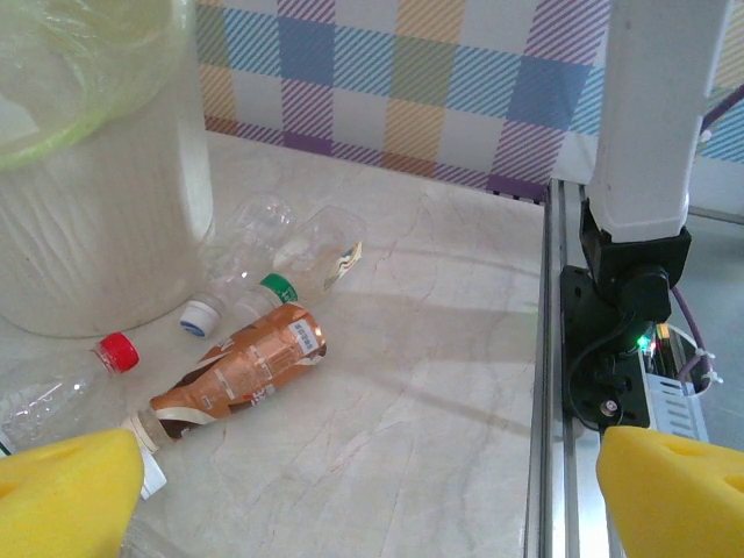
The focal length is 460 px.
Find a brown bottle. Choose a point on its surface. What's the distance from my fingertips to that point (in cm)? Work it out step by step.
Where the fingertips would meet: at (369, 453), depth ≈ 9.3 cm
Brown bottle: at (238, 372), depth ≈ 34.3 cm
Ahead = object depth − fingertip depth = 34.3 − 9.3 = 25.0 cm
Right of the fingertips ≈ -9.6 cm
Down from the fingertips ≈ 3.4 cm
Total distance = √(ahead² + right² + down²) = √(25.0² + (-9.6)² + 3.4²) = 27.0 cm
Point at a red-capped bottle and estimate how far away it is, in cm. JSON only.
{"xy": [70, 390], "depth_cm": 36.9}
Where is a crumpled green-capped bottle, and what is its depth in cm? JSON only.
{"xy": [314, 254], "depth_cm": 50.7}
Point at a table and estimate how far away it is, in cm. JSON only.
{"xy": [442, 302], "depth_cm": 48.1}
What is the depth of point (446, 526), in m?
0.320
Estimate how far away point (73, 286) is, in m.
0.366
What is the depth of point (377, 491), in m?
0.334
